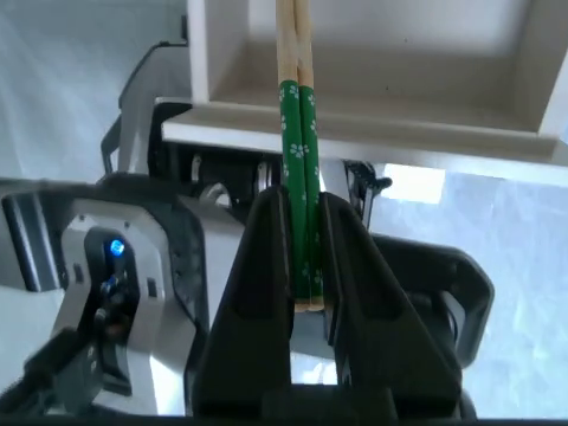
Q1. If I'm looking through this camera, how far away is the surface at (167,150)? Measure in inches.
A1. Approximately 28.7 in.

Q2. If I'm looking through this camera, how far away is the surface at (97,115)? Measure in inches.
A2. Approximately 40.7 in.

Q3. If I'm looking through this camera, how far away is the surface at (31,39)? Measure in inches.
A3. Approximately 38.4 in.

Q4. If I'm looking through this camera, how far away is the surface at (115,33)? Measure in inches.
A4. Approximately 35.8 in.

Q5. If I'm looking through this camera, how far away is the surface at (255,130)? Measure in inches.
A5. Approximately 14.3 in.

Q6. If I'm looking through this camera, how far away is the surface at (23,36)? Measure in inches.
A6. Approximately 38.4 in.

